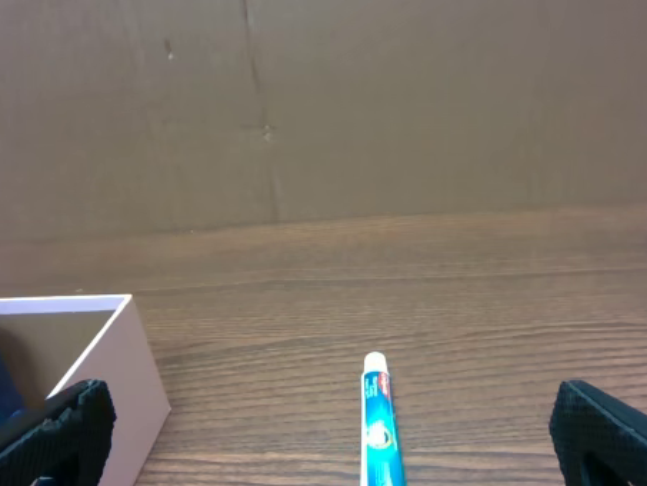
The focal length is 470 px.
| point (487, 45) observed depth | 53 centimetres |
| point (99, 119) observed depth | 59 centimetres |
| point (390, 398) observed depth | 32 centimetres |
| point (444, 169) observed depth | 60 centimetres |
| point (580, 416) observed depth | 8 centimetres |
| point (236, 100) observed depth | 57 centimetres |
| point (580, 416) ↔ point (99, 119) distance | 63 centimetres |
